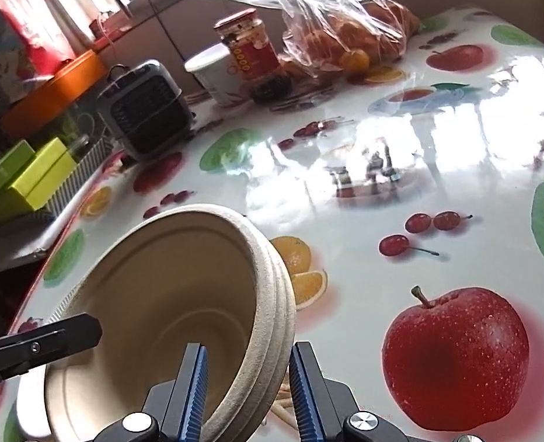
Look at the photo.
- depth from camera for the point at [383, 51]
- Its depth is about 43.2 centimeters.
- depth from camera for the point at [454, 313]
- Its depth is about 17.9 centimeters.
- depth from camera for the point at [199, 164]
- Its depth is about 44.3 centimeters.
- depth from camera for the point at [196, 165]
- Its depth is about 44.4 centimeters.
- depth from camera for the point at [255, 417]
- Its depth is about 10.1 centimeters.
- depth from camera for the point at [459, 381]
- Its depth is about 15.1 centimeters.
